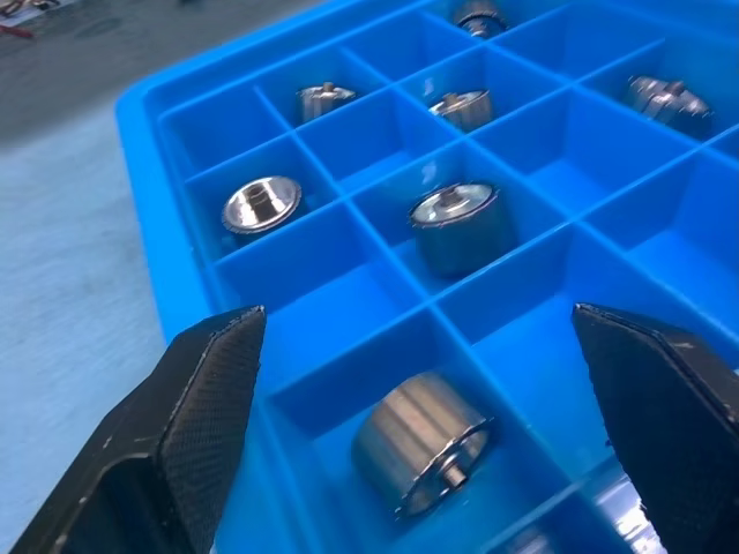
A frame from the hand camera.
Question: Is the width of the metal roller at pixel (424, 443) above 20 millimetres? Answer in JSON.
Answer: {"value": true}

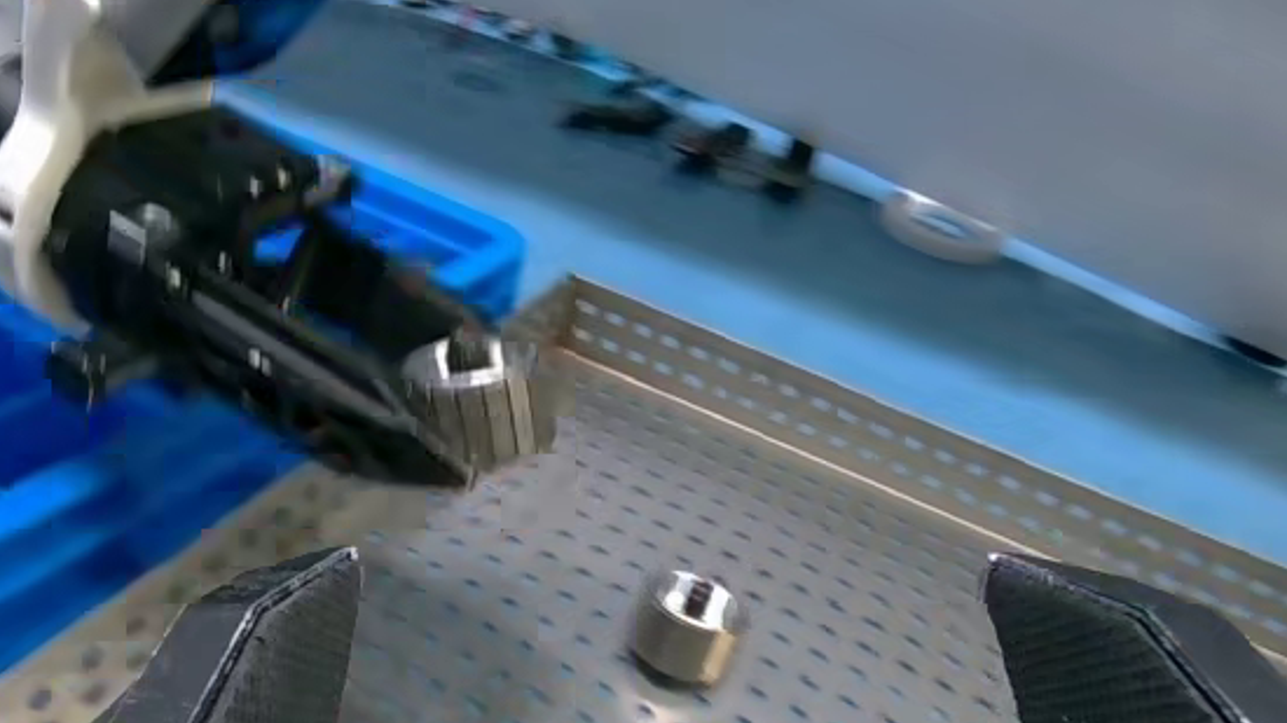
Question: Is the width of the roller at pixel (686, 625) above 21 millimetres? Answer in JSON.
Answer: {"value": true}

